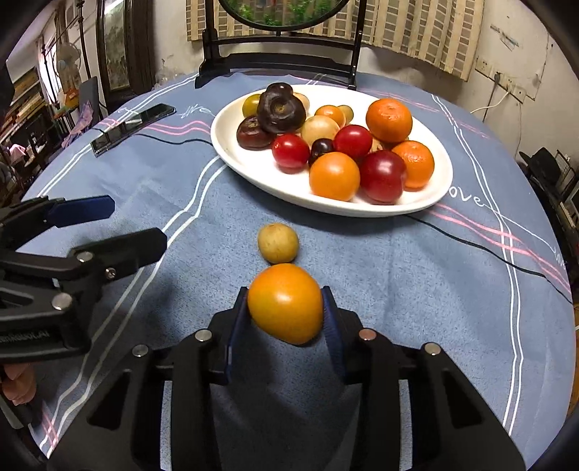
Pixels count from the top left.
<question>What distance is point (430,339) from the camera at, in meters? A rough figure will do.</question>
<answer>Maybe 0.11 meters.</answer>
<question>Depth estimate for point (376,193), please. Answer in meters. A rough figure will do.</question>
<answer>Looks like 0.15 meters.</answer>
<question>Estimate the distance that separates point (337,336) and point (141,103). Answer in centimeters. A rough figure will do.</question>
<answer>approx 51 centimeters</answer>
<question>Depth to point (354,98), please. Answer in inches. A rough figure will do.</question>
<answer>It's about 11 inches away.</answer>
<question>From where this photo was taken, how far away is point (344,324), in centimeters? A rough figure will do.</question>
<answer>I'd say 8 centimeters.</answer>
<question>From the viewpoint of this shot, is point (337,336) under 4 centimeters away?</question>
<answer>No</answer>
